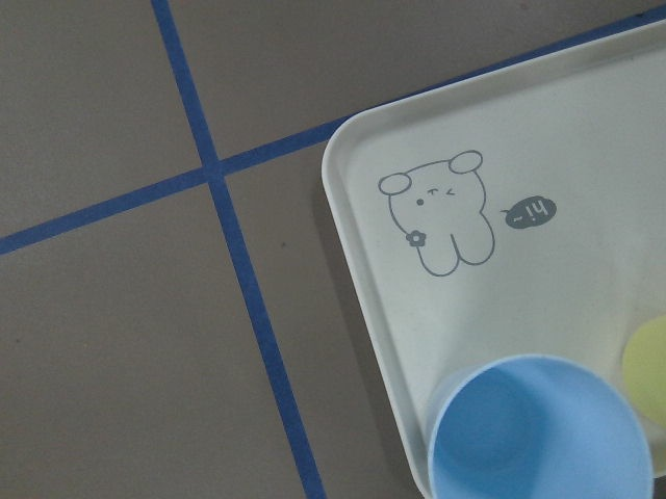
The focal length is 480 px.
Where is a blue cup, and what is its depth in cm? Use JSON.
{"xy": [541, 436], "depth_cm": 23.5}
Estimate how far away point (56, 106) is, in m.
0.291
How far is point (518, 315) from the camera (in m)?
0.256
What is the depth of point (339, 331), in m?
0.261
